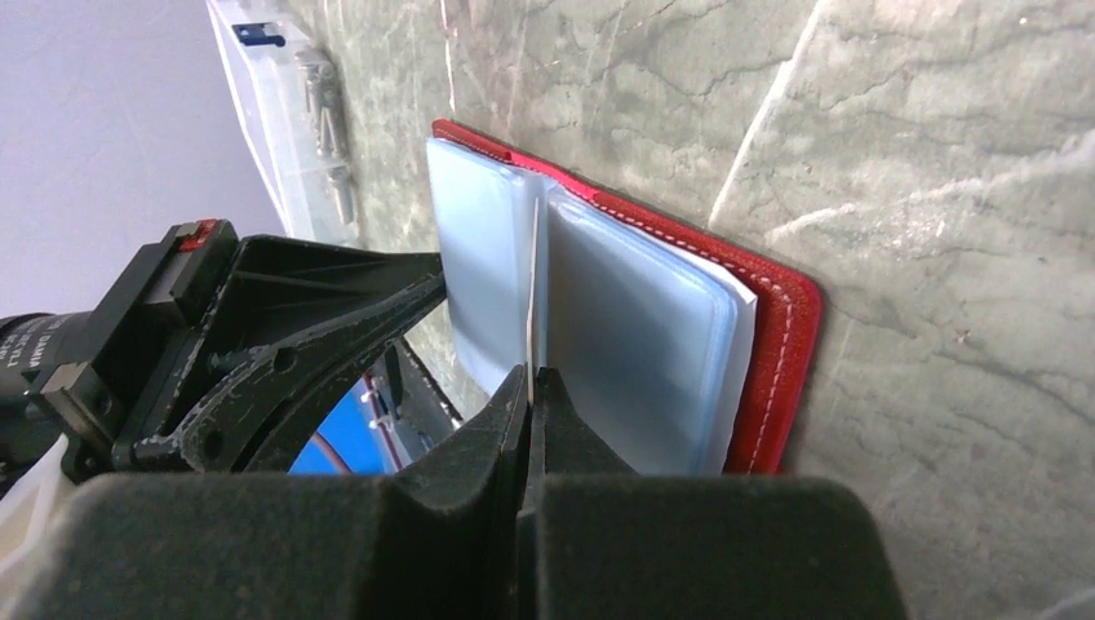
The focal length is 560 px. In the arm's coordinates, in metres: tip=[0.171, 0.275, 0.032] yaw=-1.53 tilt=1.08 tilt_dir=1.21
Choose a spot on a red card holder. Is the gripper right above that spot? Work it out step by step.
Red card holder: pixel (788, 296)
Going straight down, the gripper lands at: (579, 362)
Offset right in the image ≈ 0.055 m
Offset up in the image ≈ 0.044 m
Image right, in the arm's axes = (cos(yaw), sin(yaw)) = (cos(-1.53), sin(-1.53)) = (0.041, -0.999)
Image up, in the arm's axes = (-sin(yaw), cos(yaw)) = (0.999, 0.041)
Move = offset right × image right + offset up × image up = 0.055 × (0.041, -0.999) + 0.044 × (0.999, 0.041) = (0.046, -0.053) m
New position = tip + move = (0.171, 0.275) + (0.046, -0.053) = (0.217, 0.222) m
Length of the move = √(0.046² + (-0.053)²) = 0.070 m
Lined up (within 0.02 m)? 0.070 ≥ 0.02, so no
